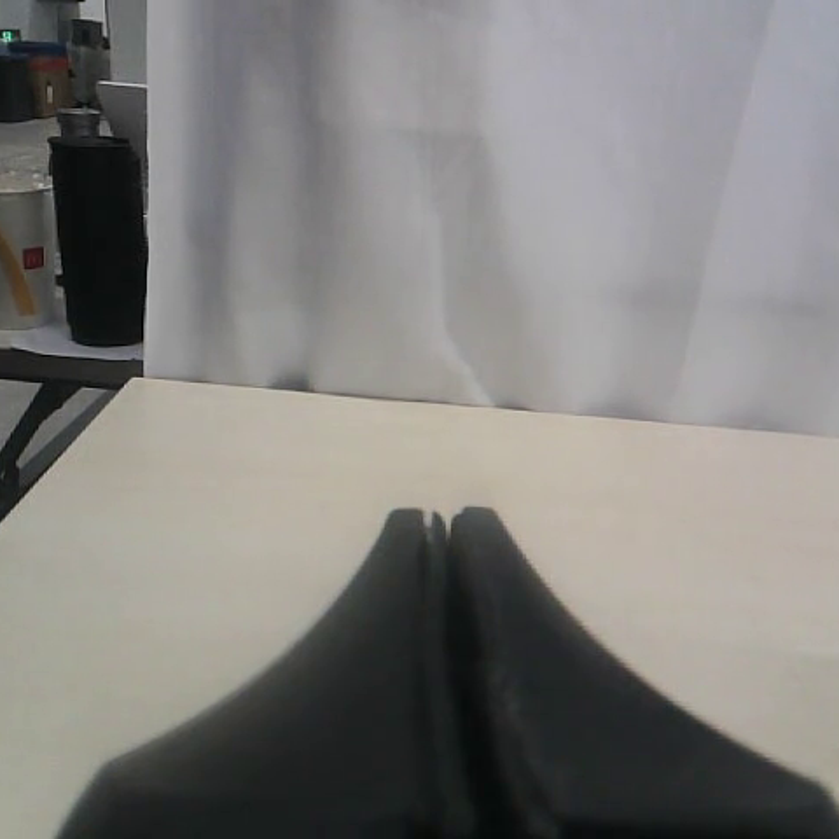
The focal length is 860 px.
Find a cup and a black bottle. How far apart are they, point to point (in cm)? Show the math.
Cup: at (6, 249), depth ≈ 78.0 cm
Black bottle: at (102, 238), depth ≈ 77.6 cm
Offset in the image plane ≈ 8.8 cm
Depth offset = 78.0 - 77.6 = 0.4 cm
Total distance = √(offset in the image plane² + depth offset²) = √(8.8² + 0.4²) = 8.8 cm
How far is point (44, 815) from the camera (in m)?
0.330
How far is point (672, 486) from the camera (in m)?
0.614
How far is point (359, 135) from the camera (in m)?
0.620
